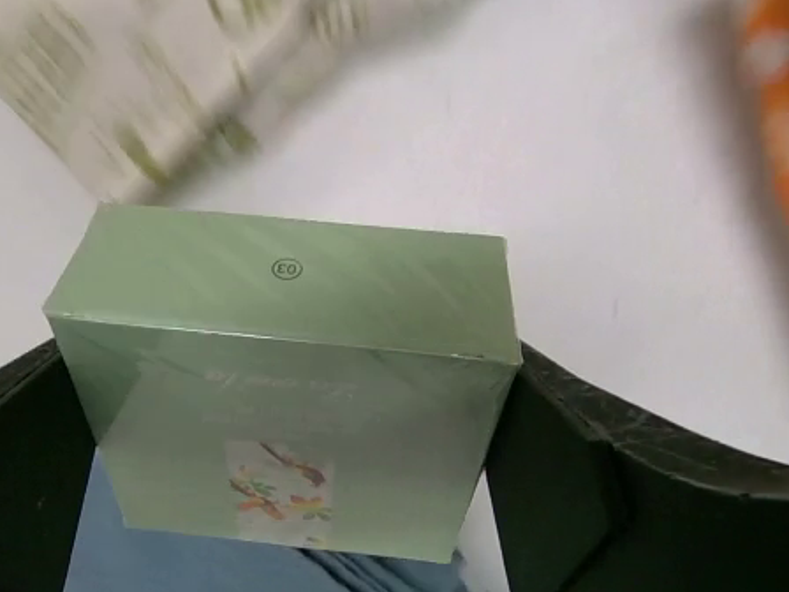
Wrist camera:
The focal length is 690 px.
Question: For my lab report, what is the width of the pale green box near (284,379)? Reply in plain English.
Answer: My estimate is 0.08m.

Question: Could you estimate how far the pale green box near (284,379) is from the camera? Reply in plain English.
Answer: Around 0.12m.

